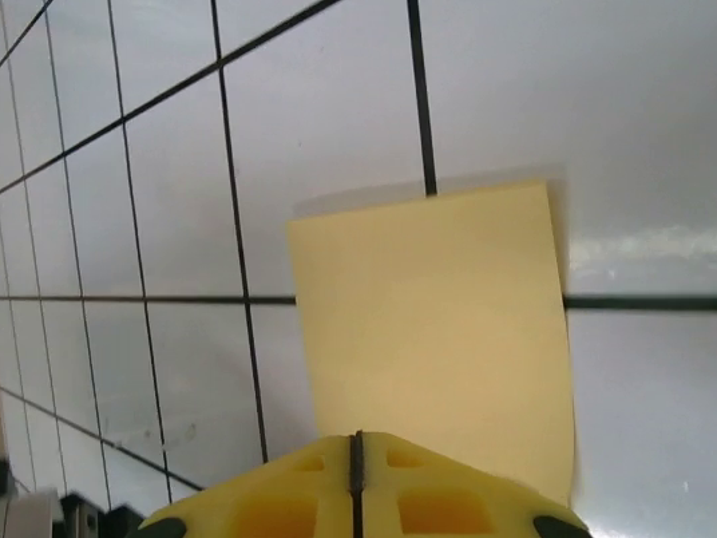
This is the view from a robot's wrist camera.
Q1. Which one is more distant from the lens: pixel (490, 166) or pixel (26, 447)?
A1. pixel (26, 447)

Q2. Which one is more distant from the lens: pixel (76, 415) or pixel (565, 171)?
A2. pixel (76, 415)

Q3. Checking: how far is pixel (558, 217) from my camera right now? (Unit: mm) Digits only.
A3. 129

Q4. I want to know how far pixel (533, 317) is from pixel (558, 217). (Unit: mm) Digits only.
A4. 26

